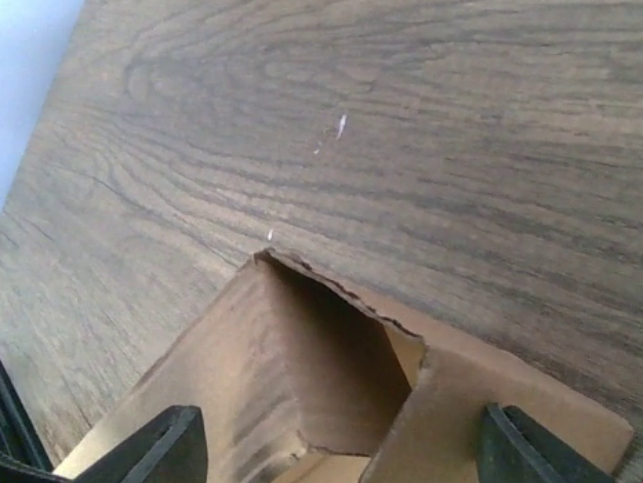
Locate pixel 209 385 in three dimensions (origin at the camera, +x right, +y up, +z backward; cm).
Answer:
(-2.5, -3.2, -12.0)

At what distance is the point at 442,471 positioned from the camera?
9.1cm

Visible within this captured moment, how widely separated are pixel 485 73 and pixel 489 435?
6.00 inches

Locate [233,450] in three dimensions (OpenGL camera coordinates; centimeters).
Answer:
(-1.7, -4.1, -10.5)

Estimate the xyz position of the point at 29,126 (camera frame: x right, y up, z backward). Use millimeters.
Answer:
(-358, 141, -665)

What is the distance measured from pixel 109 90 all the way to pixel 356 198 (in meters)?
0.34

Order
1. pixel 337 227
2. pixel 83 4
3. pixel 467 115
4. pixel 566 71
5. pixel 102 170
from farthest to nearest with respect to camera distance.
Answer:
pixel 83 4 > pixel 102 170 > pixel 337 227 > pixel 467 115 > pixel 566 71

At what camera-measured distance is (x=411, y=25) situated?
9.33 inches

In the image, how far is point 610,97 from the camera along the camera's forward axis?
0.545 feet

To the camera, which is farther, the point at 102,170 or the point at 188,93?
the point at 102,170

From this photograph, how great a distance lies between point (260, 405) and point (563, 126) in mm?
135

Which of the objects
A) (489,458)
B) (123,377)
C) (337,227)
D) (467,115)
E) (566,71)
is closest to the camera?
(489,458)

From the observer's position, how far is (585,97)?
17.2 centimetres

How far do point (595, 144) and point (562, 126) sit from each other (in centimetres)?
1.4

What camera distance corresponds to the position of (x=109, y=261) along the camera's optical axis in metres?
0.39

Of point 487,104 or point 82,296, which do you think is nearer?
point 487,104

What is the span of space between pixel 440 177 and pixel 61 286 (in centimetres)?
35.1

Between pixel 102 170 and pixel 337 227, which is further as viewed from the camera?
pixel 102 170

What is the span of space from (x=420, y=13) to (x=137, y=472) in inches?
8.76

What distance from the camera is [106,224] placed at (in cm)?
40.7

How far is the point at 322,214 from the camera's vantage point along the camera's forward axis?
0.24 m

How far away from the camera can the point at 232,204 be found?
11.68 inches

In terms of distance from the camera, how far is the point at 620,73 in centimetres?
16.6
